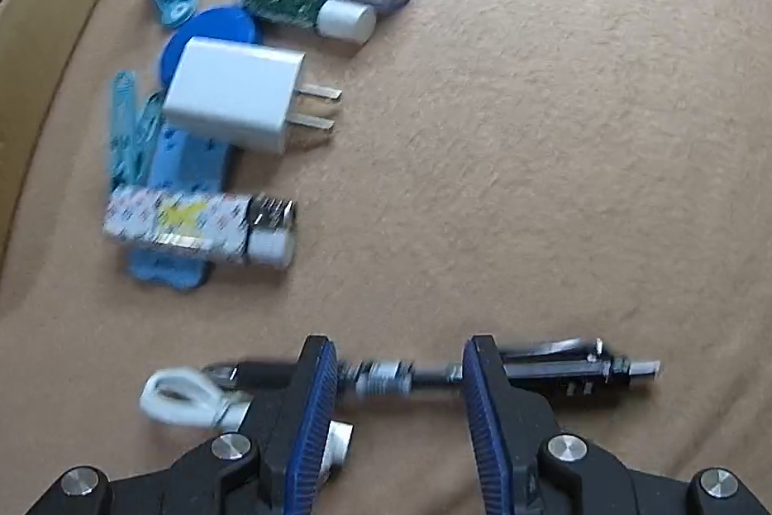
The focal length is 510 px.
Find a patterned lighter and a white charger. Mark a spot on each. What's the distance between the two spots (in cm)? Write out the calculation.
Patterned lighter: pixel (197, 224), depth ≈ 17.1 cm
White charger: pixel (238, 96), depth ≈ 17.1 cm
Gap in the image plane ≈ 4.8 cm
Depth gap = 17.1 - 17.1 = 0.0 cm
Distance = sqrt(gap in the image plane^2 + depth gap^2) = sqrt(4.8^2 + 0.0^2) = 4.8 cm
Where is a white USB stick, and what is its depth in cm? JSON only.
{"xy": [197, 398], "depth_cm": 15.6}
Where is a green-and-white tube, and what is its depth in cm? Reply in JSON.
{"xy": [312, 13], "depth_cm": 19.5}
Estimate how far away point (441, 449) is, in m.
0.14
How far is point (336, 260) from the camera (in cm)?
17.2
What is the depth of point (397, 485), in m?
0.14
